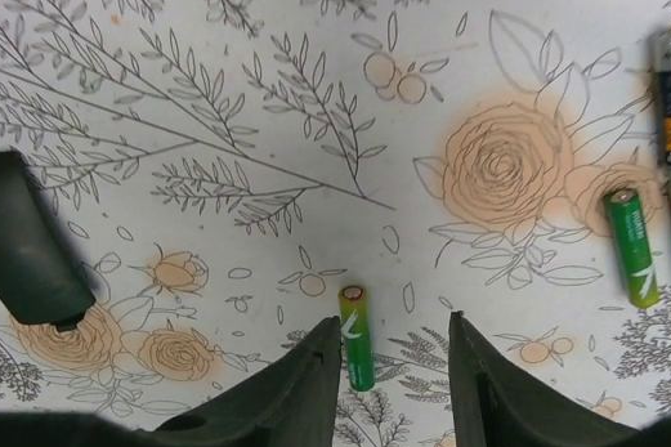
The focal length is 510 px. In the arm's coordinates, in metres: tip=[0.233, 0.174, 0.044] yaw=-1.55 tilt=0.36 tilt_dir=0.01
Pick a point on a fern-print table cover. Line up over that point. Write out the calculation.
Fern-print table cover: pixel (254, 129)
Where the gripper would land: (395, 272)
Gap right in the picture ≈ -0.042 m
Gap up in the picture ≈ 0.051 m
Picture right, in the arm's axes = (cos(yaw), sin(yaw)) = (cos(-1.55), sin(-1.55)) = (0.021, -1.000)
Picture up, in the arm's axes = (-sin(yaw), cos(yaw)) = (1.000, 0.021)
Move = gap right * picture right + gap up * picture up = -0.042 * (0.021, -1.000) + 0.051 * (1.000, 0.021) = (0.050, 0.043) m
Goal = tip + move = (0.233, 0.174) + (0.050, 0.043) = (0.283, 0.217) m
Distance to move = sqrt(0.050^2 + 0.043^2) = 0.066 m
Lined up to begin with (within 0.02 m)? 0.066 >= 0.02, so no
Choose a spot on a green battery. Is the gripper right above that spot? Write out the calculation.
Green battery: pixel (623, 206)
Where the gripper would land: (395, 272)
Gap right in the picture ≈ 0.071 m
Gap up in the picture ≈ 0.030 m
Picture right, in the arm's axes = (cos(yaw), sin(yaw)) = (cos(-1.55), sin(-1.55)) = (0.021, -1.000)
Picture up, in the arm's axes = (-sin(yaw), cos(yaw)) = (1.000, 0.021)
Move = gap right * picture right + gap up * picture up = 0.071 * (0.021, -1.000) + 0.030 * (1.000, 0.021) = (0.031, -0.070) m
Goal = tip + move = (0.233, 0.174) + (0.031, -0.070) = (0.264, 0.104) m
Distance to move = sqrt(0.031^2 + (-0.070)^2) = 0.077 m
Lined up (within 0.02 m)? 0.077 >= 0.02, so no
